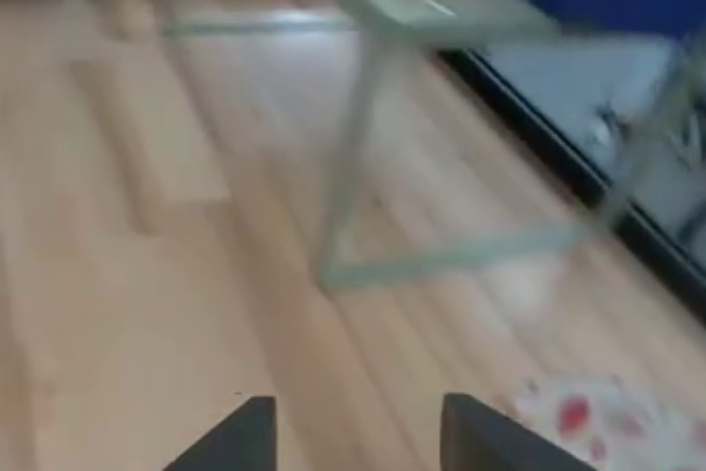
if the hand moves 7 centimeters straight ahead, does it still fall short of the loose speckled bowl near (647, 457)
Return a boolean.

true

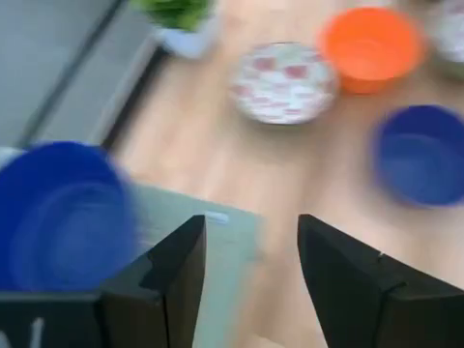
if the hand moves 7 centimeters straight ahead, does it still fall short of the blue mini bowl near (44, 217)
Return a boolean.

true

